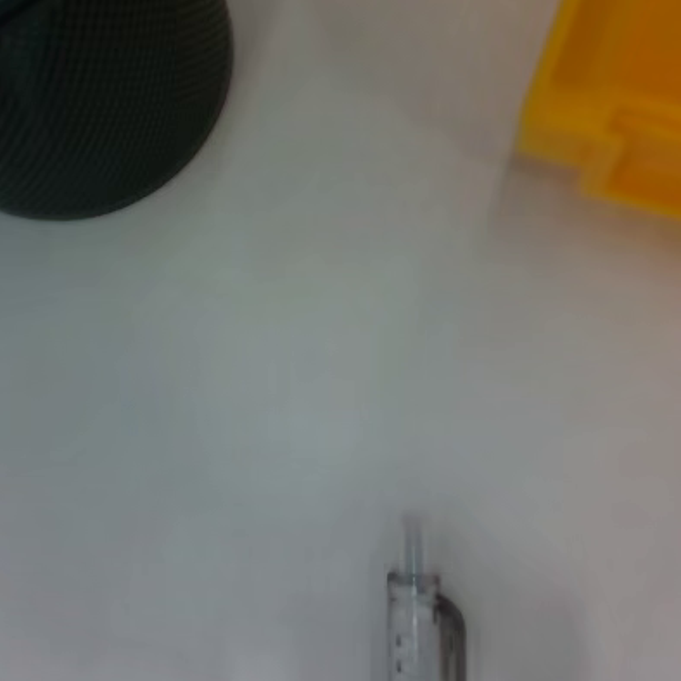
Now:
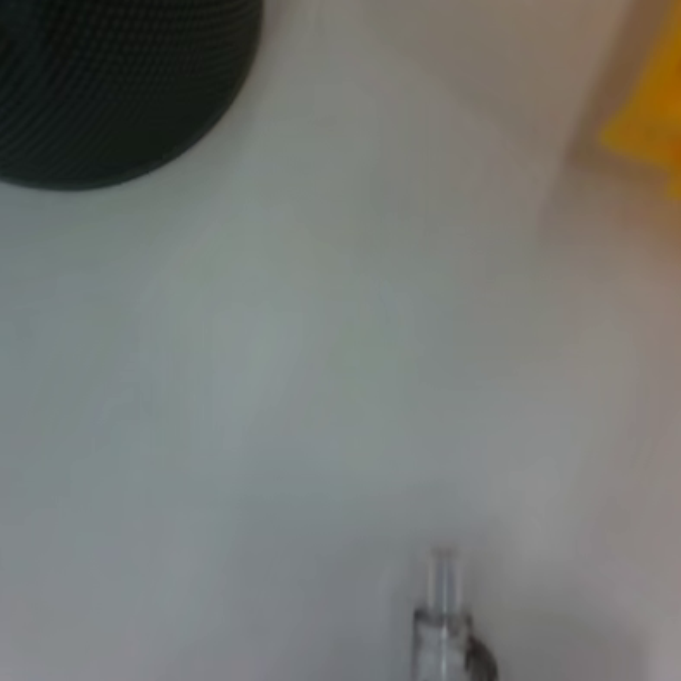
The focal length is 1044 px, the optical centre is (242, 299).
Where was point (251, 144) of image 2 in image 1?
[229, 173]
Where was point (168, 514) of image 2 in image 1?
[169, 498]
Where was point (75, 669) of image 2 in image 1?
[93, 639]
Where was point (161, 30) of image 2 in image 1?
[132, 78]
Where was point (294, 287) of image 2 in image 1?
[271, 295]
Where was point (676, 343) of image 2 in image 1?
[610, 327]
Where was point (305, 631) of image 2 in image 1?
[293, 597]
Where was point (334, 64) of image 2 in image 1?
[298, 100]
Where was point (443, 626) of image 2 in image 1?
[413, 585]
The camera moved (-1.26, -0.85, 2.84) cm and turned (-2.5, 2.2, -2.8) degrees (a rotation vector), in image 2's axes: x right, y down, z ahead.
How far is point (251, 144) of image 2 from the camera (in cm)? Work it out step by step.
Same point in image 1: (229, 173)
Lens distortion: small
Corrected for the turn = (229, 173) rotated by (2.5, -2.2, 2.8) degrees = (196, 125)
Parallax in x = 196 - 251 = -55 px
Pixels from centre = 196 - 242 = -46 px
Depth = (focal length * move right - pixels from centre * move ahead) / parallax = (1044 * (-1.26) - (-46) * 2.84) / (-55) = (-1315.44 - (-130.64)) / (-55) = -1184.8 / (-55) = 21.5 cm
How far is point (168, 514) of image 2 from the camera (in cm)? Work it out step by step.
Same point in image 1: (169, 498)
Lens distortion: small
Corrected for the turn = (169, 498) rotated by (2.5, -2.2, 2.8) degrees = (121, 447)
Parallax in y = 447 - 514 = -67 px
Pixels from centre = 447 - 299 = 148 px
Depth = (focal length * move down - pixels from centre * move ahead) / parallax = (1044 * (-0.85) - 148 * 2.84) / (-67) = (-887.4 - 420.32) / (-67) = -1307.72 / (-67) = 19.5 cm
